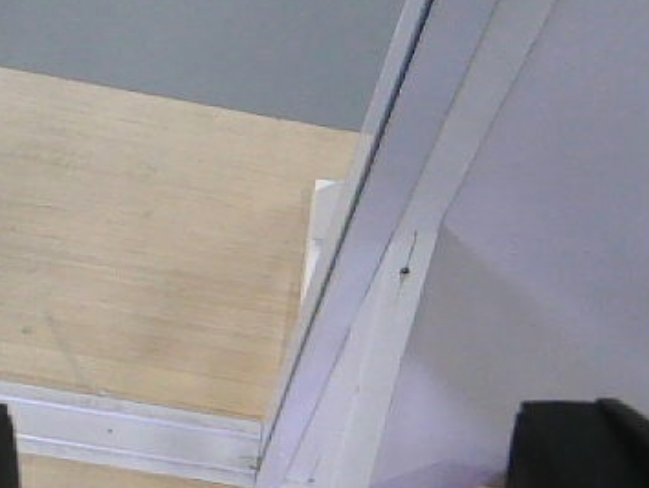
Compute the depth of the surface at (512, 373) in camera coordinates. 81 cm
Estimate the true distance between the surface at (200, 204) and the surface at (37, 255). 24 cm
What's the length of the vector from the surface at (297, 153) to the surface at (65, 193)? 36 cm
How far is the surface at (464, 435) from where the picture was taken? 92 cm
